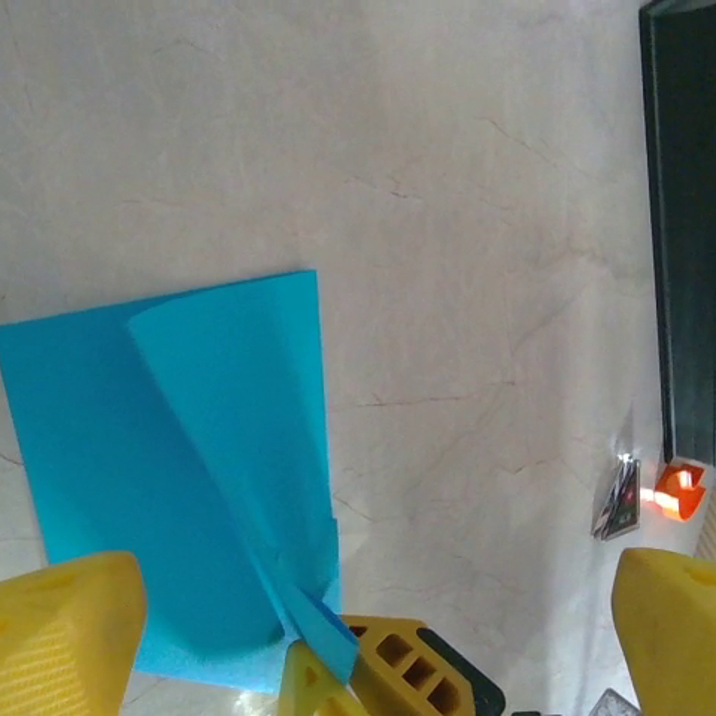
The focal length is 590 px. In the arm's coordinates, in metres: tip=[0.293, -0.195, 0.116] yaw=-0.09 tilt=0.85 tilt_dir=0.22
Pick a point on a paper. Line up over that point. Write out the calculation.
Paper: at (188, 478)
Going straight down, the gripper lands at: (109, 437)
Gap right in the image: about 0.022 m
Gap up in the image: about -0.019 m
Image right, in the arm's axes = (cos(yaw), sin(yaw)) = (cos(-0.09), sin(-0.09)) = (0.996, -0.090)
Image up, in the arm's axes = (-sin(yaw), cos(yaw)) = (0.090, 0.996)
Move = gap right * image right + gap up * image up = 0.022 * (0.996, -0.090) + (-0.019) * (0.090, 0.996) = (0.020, -0.021) m
Goal = tip + move = (0.293, -0.195) + (0.020, -0.021) = (0.313, -0.216) m
Length of the move = sqrt(0.020^2 + (-0.021)^2) = 0.029 m
Lined up to begin with (within 0.02 m)? 0.029 >= 0.02, so no
